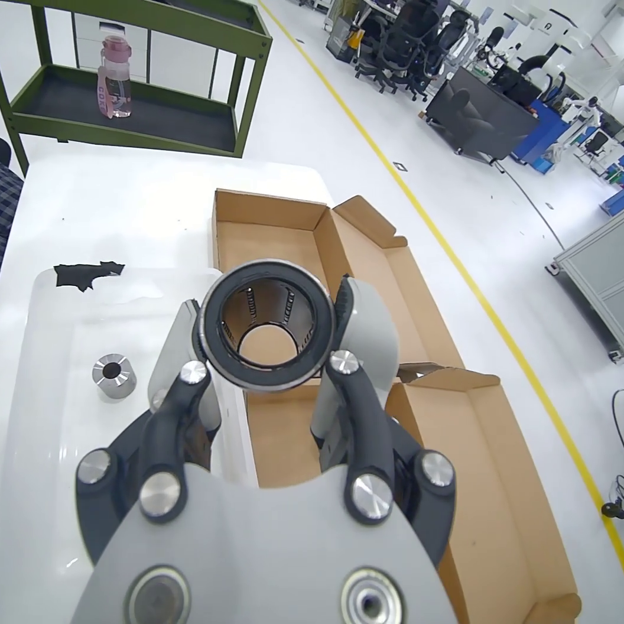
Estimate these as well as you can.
Before I do anything, I need to know how wide the bottle seen at <113, 77> is. [centimeters] No need to be exact.
Answer: 9
What is the true length of the bottle seen at <113, 77>, not its size in pixels? [centimeters] No need to be exact.
Answer: 22
